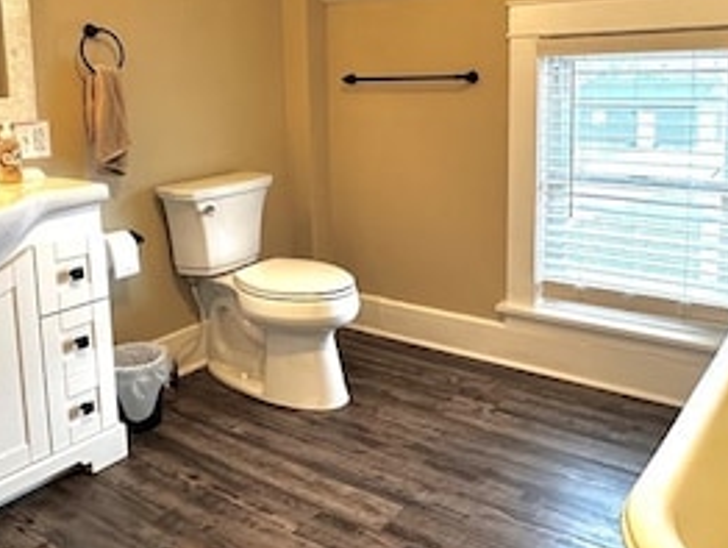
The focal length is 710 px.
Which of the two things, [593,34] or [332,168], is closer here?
[593,34]

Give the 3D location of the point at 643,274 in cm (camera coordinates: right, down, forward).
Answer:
(110, -2, 277)

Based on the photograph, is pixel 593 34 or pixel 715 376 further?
pixel 593 34

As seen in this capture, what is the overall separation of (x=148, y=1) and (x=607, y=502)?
2373mm

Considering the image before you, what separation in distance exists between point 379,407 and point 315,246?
105cm

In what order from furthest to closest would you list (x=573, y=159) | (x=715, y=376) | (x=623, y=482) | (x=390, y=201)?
(x=390, y=201) → (x=573, y=159) → (x=623, y=482) → (x=715, y=376)

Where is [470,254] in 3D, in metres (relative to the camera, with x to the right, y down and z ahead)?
(0.48, -0.11, 3.16)

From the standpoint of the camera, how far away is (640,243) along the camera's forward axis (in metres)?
2.74

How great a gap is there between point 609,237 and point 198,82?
5.92 ft

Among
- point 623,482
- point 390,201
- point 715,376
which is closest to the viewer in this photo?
point 715,376

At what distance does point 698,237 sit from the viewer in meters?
2.59

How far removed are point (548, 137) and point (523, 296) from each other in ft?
2.23

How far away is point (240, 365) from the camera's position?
119 inches

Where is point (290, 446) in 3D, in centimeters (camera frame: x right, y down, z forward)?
(-25, 56, 253)

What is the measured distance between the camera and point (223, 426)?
2.67m

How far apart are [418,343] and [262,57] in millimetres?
1527

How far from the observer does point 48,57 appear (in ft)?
7.87

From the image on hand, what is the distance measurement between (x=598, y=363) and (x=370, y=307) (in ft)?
3.71

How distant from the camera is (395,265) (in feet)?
11.2

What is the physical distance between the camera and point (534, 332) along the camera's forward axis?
303 centimetres

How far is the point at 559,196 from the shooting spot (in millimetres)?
2871

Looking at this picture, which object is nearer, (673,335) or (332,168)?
(673,335)

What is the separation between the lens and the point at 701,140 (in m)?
2.49
